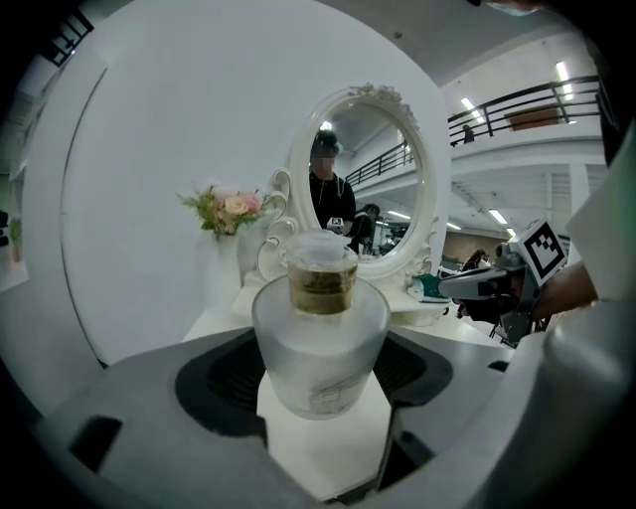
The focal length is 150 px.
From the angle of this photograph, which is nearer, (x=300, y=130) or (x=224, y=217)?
(x=224, y=217)

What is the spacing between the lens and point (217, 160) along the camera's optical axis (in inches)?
12.78

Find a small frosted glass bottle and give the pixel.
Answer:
(320, 337)

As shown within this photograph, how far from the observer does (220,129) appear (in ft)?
1.002

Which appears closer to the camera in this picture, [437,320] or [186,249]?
[186,249]

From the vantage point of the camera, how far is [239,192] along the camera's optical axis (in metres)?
0.269

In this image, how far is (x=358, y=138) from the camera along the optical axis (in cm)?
43.6

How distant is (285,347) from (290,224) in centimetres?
36.0

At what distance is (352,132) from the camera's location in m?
0.421

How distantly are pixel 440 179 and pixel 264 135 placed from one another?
2.360ft

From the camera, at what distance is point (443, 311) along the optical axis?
0.462 m

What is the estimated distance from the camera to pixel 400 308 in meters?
0.409

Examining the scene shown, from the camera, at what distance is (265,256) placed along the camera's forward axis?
389mm

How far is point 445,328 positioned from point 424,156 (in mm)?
674

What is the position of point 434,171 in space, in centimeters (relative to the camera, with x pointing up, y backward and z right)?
(33.6, -47.4, 47.4)

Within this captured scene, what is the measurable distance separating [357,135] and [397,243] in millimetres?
426

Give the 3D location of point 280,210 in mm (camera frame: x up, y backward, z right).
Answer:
(115, -379, -97)
